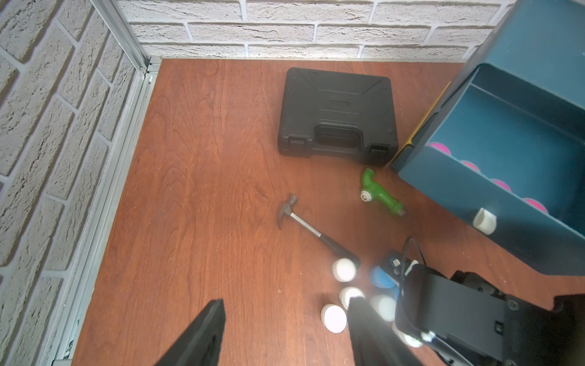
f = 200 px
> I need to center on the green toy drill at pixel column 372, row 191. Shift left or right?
Right.
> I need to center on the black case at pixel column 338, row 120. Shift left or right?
Right.
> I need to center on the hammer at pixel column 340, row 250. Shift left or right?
Right.
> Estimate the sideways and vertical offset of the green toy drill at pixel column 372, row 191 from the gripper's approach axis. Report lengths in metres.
0.166 metres to the right, 0.097 metres down.
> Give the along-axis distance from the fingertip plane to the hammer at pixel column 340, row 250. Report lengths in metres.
About 0.219 metres.
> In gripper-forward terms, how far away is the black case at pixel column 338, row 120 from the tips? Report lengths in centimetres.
About 36.0 centimetres.
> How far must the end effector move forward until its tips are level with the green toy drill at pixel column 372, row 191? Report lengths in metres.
About 0.292 metres.
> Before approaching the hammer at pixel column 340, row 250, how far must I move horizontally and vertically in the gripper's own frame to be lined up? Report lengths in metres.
0.094 metres to the right, 0.171 metres down.
